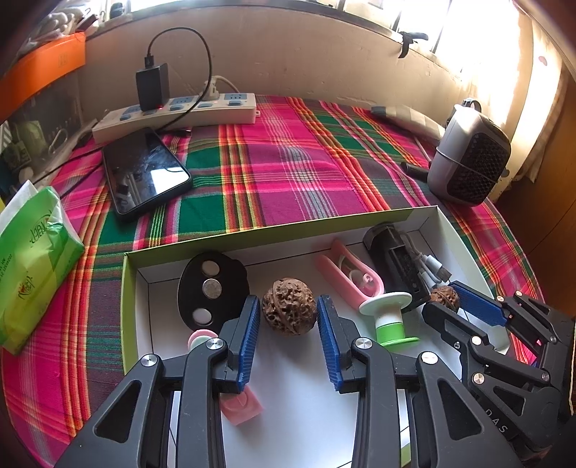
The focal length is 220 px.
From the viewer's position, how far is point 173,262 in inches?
4.57

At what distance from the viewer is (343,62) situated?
1.110 feet

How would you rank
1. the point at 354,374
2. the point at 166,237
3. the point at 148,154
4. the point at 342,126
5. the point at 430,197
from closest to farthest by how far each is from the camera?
the point at 354,374
the point at 166,237
the point at 148,154
the point at 430,197
the point at 342,126

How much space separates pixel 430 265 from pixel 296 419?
149 millimetres

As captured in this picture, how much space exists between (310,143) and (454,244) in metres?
0.202

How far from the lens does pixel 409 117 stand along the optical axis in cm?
33.8

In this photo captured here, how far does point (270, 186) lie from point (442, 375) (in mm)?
184

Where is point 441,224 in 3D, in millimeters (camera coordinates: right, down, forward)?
(139, -19, 165)

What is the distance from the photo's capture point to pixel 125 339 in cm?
7.3

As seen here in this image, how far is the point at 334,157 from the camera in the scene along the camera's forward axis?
0.802 ft

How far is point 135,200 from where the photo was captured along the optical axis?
151mm

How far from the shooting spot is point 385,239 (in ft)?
0.492

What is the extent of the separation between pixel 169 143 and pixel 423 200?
1.046 ft

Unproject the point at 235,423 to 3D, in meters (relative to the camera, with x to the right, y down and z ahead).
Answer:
(-0.026, 0.088, 0.081)

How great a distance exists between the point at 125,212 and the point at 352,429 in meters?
0.221

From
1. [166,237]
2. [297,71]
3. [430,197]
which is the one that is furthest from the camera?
[297,71]

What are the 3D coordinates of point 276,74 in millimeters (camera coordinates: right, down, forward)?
(-23, -340, 348)

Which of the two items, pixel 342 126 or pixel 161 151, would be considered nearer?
pixel 161 151

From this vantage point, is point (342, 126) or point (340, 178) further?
point (342, 126)

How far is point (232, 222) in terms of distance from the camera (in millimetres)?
163

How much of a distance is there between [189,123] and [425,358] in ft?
1.072

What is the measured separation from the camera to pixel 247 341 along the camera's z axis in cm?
8.2

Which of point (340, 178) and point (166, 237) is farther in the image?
point (340, 178)
